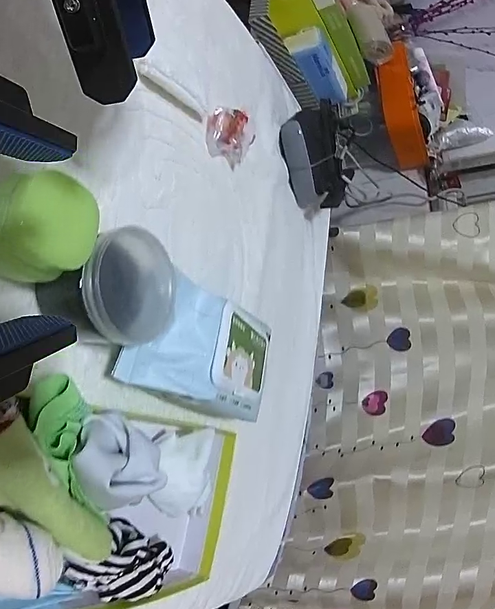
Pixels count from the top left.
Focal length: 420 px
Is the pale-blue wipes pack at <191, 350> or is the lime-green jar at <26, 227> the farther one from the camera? pale-blue wipes pack
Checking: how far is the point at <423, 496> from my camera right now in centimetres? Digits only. 63.6
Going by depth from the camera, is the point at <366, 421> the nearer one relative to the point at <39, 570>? No
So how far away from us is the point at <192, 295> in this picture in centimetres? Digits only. 28.9
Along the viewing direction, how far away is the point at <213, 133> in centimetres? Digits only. 40.9
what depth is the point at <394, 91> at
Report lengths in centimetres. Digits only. 80.1
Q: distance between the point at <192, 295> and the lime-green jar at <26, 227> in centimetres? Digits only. 13.5
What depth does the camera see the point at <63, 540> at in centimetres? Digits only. 18.3
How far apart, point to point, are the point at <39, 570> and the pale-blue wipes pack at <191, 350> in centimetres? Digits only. 17.2
